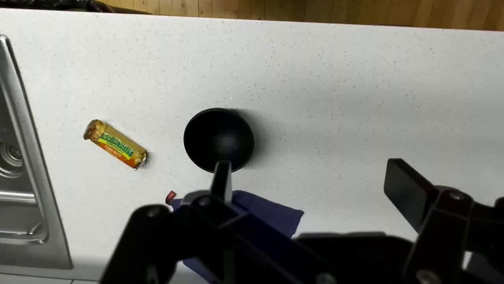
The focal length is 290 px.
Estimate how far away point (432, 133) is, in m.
0.518
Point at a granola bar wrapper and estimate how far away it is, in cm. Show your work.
Location: (112, 141)
Endpoints: (87, 126), (144, 161)
Apparent span = √((144 − 87)² + (161 − 126)²) = 67 px
Physical span ≈ 12.1 cm
Distance = focal length × physical span / apparent span = 290 × 12.1 / 67 = 52.4 cm
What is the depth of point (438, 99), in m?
0.494
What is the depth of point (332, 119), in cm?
52.1
